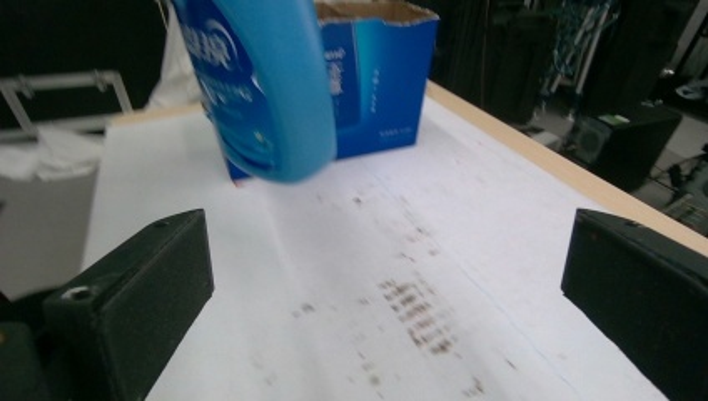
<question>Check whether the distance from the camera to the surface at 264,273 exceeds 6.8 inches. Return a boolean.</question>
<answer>true</answer>
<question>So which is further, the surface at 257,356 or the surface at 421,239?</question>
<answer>the surface at 421,239</answer>
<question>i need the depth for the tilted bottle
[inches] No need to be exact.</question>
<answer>6 inches</answer>
